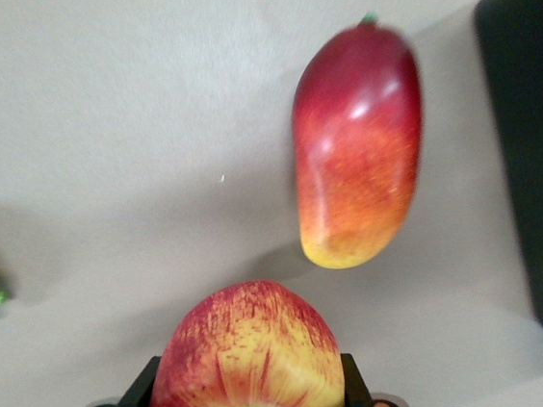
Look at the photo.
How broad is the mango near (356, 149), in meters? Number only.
0.059
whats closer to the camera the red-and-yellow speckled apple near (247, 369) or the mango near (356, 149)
red-and-yellow speckled apple
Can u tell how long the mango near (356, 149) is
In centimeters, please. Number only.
11.3
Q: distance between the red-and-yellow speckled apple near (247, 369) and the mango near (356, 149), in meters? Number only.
0.103
